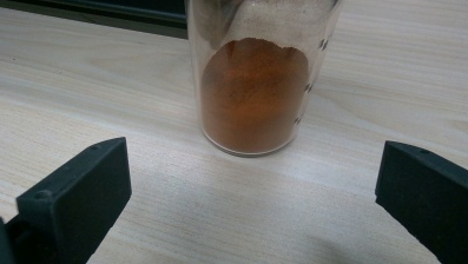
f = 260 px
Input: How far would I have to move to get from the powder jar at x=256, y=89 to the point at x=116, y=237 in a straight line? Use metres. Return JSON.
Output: {"result_m": 0.108}
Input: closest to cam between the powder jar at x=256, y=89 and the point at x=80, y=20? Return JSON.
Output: {"result": "powder jar at x=256, y=89"}
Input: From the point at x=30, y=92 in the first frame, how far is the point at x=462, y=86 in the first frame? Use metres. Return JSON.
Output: {"result_m": 0.366}
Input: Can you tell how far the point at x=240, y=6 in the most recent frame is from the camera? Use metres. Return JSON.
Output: {"result_m": 0.100}
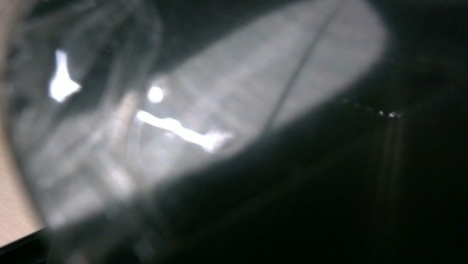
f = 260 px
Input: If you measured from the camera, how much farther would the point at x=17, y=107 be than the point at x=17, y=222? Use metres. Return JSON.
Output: {"result_m": 0.036}
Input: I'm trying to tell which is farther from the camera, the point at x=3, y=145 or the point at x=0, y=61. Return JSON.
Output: {"result": "point at x=0, y=61"}
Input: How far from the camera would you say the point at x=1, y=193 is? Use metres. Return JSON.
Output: {"result_m": 0.180}
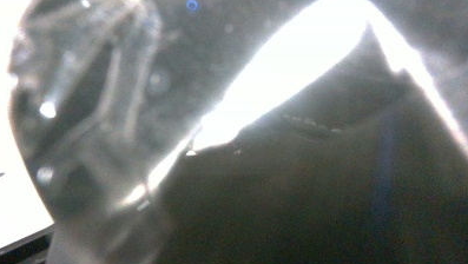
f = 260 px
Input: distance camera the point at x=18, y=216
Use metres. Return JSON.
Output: {"result_m": 0.421}
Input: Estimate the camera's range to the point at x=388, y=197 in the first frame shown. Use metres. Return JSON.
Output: {"result_m": 0.090}
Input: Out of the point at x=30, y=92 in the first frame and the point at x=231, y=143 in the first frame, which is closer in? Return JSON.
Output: {"result": "point at x=231, y=143 in the first frame"}
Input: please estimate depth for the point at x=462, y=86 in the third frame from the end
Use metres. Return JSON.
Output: {"result_m": 0.225}
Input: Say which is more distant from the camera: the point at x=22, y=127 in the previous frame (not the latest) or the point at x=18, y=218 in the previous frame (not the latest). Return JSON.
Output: {"result": "point at x=22, y=127 in the previous frame (not the latest)"}
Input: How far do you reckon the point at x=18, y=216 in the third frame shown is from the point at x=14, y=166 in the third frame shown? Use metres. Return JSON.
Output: {"result_m": 0.084}
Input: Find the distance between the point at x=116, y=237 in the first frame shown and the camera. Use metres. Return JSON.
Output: {"result_m": 0.137}
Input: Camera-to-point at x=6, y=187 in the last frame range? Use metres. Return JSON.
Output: {"result_m": 0.421}
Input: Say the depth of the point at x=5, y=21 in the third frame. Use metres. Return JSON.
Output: {"result_m": 0.445}
